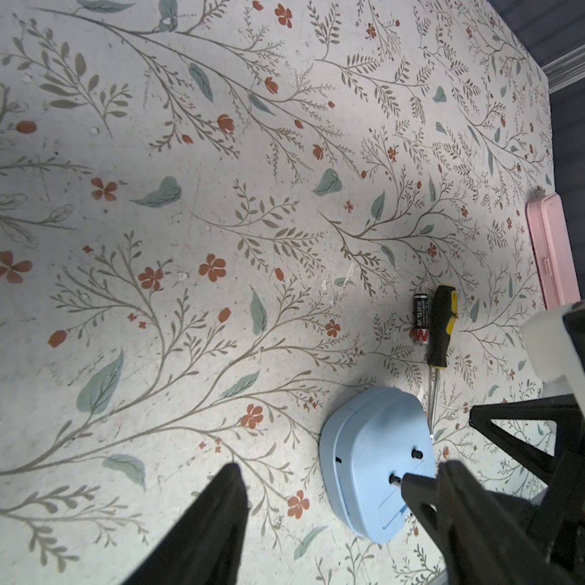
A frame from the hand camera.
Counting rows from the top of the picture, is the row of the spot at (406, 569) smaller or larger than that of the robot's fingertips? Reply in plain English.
The row number is larger for the spot at (406, 569).

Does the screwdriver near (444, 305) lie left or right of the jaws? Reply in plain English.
In this image, the screwdriver near (444, 305) sits on the gripper's right.

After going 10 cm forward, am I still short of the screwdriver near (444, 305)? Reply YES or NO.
YES

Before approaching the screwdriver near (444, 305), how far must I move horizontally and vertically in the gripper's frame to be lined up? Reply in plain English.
To line the gripper up with the screwdriver near (444, 305) in its own frame, it should move 10.7 cm to the right and 7.1 cm down.

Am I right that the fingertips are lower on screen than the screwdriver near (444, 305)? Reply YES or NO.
YES.

